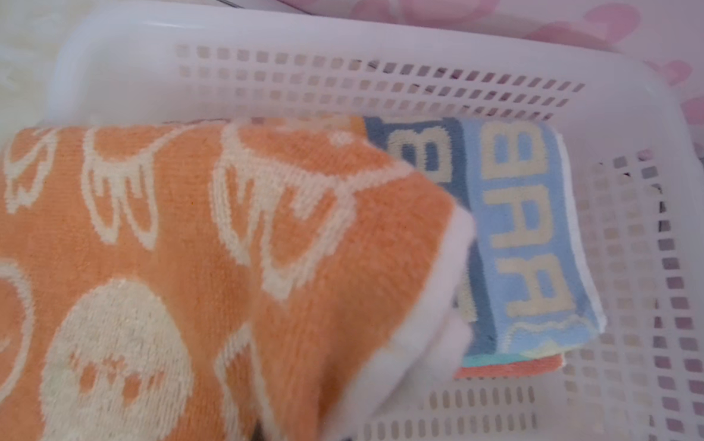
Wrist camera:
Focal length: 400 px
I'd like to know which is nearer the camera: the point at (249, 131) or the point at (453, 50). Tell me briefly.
It looks like the point at (249, 131) is nearer.
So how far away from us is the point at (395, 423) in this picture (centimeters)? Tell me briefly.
It's about 28.3 centimetres away.
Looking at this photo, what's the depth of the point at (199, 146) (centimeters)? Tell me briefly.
Somewhere near 11.3 centimetres.
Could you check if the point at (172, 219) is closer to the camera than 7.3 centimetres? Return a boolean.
false
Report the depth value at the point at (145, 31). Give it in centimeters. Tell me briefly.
Roughly 17.4 centimetres.
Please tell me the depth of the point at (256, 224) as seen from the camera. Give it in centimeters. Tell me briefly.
It's about 9.5 centimetres away.
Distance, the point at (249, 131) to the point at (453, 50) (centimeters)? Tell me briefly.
I get 16.1 centimetres.
